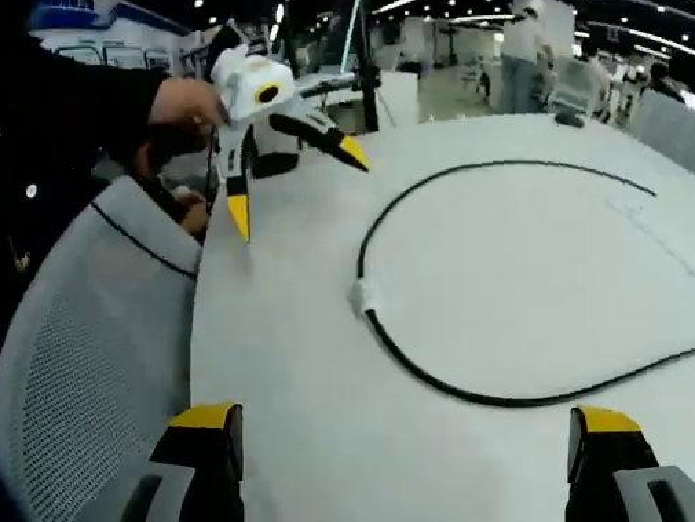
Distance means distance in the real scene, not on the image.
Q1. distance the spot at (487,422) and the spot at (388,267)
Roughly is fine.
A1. 6 inches

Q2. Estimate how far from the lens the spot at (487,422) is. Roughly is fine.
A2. 6 inches

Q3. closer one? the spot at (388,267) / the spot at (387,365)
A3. the spot at (387,365)

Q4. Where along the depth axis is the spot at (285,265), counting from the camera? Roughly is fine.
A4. 11 inches

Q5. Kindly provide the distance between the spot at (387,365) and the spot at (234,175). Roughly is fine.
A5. 9 inches

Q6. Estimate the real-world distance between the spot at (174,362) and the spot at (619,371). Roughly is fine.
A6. 15 inches

